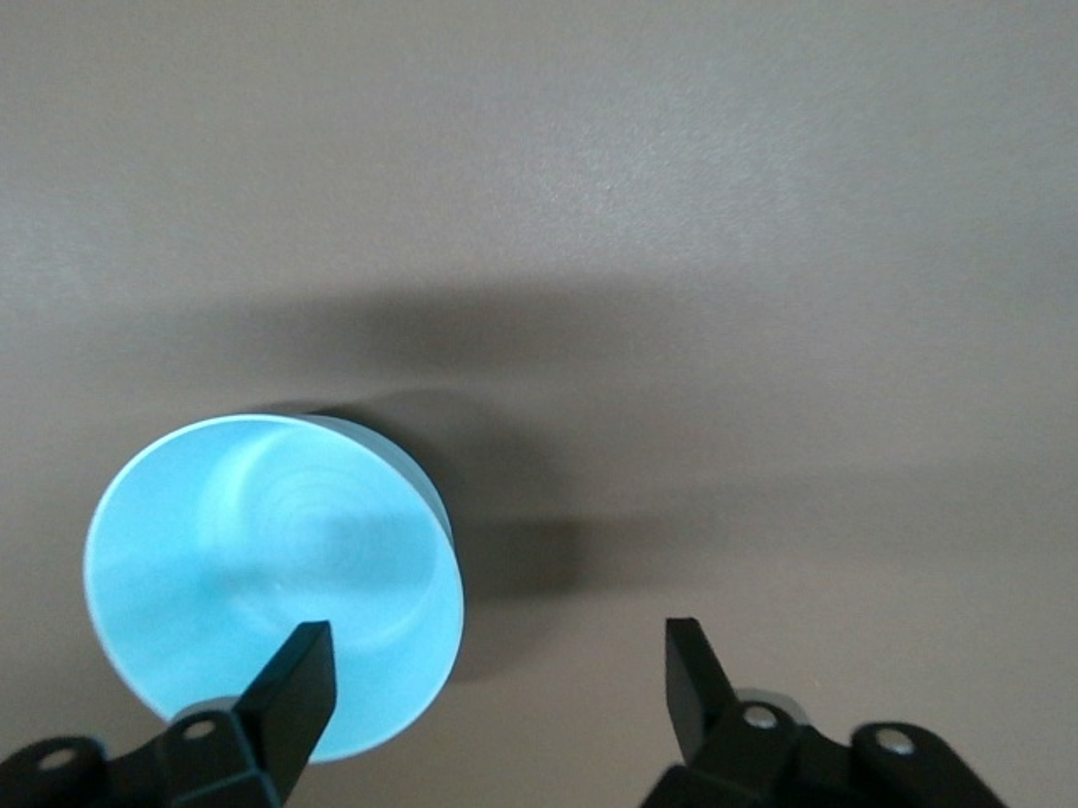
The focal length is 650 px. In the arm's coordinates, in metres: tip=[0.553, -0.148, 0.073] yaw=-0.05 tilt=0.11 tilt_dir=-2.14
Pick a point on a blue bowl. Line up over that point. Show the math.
Blue bowl: pixel (248, 526)
Going straight down, the gripper lands at: (523, 522)
Error right in the image ≈ -0.103 m
Error up in the image ≈ -0.001 m
Image right, in the arm's axes = (cos(yaw), sin(yaw)) = (cos(-0.05), sin(-0.05)) = (0.999, -0.050)
Image up, in the arm's axes = (-sin(yaw), cos(yaw)) = (0.050, 0.999)
Move = error right * image right + error up * image up = -0.103 * (0.999, -0.050) + (-0.001) * (0.050, 0.999) = (-0.103, 0.004) m
Goal = tip + move = (0.553, -0.148) + (-0.103, 0.004) = (0.450, -0.144) m
Distance to move = sqrt((-0.103)^2 + 0.004^2) = 0.103 m
Lined up to begin with (within 0.02 m)? 0.103 >= 0.02, so no
